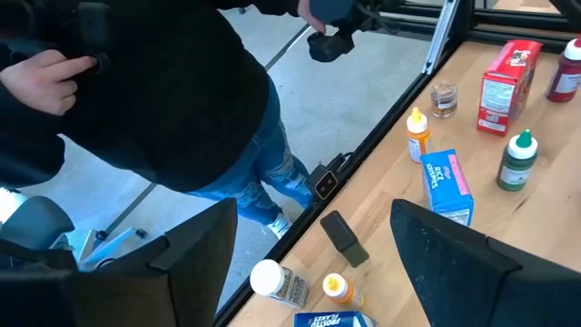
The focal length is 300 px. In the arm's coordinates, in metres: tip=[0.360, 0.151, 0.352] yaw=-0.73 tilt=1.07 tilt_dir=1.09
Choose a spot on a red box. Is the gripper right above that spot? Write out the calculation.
Red box: at (507, 80)
Spot straight below the gripper: below the image
Error right in the image ~ 0.193 m
Error up in the image ~ 0.266 m
Image right, in the arm's axes = (cos(yaw), sin(yaw)) = (cos(-0.73), sin(-0.73)) = (0.745, -0.667)
Image up, in the arm's axes = (-sin(yaw), cos(yaw)) = (0.667, 0.745)
Move = error right * image right + error up * image up = 0.193 * (0.745, -0.667) + 0.266 * (0.667, 0.745) = (0.321, 0.069) m
Target = tip + move = (0.360, 0.151) + (0.321, 0.069) = (0.681, 0.220) m
Length of the move = sqrt(0.321**2 + 0.069**2) = 0.328 m
Lined up (within 0.02 m)? 0.328 >= 0.02, so no
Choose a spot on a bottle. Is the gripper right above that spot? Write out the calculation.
Bottle: at (519, 155)
Spot straight below the gripper: below the image
Error right in the image ~ 0.173 m
Error up in the image ~ 0.172 m
Image right, in the arm's axes = (cos(yaw), sin(yaw)) = (cos(-0.73), sin(-0.73)) = (0.745, -0.667)
Image up, in the arm's axes = (-sin(yaw), cos(yaw)) = (0.667, 0.745)
Move = error right * image right + error up * image up = 0.173 * (0.745, -0.667) + 0.172 * (0.667, 0.745) = (0.244, 0.013) m
Target = tip + move = (0.360, 0.151) + (0.244, 0.013) = (0.604, 0.164) m
Length of the move = sqrt(0.244**2 + 0.013**2) = 0.244 m
Lined up (within 0.02 m)? 0.244 >= 0.02, so no
